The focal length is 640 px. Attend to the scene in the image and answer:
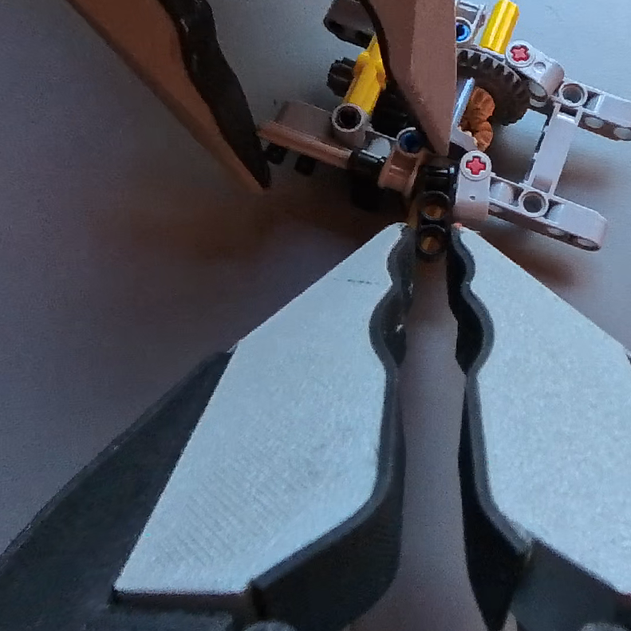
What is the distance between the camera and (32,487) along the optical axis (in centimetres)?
16.1

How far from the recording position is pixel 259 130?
159 mm

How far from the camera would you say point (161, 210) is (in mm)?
178

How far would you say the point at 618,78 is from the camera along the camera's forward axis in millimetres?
173

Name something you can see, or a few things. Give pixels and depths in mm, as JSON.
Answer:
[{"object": "assembly", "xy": [546, 143], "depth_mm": 153}]

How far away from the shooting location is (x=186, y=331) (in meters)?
0.168

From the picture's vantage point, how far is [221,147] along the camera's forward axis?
0.481 ft

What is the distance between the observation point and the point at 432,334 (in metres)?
0.159

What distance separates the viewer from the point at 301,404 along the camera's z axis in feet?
0.293
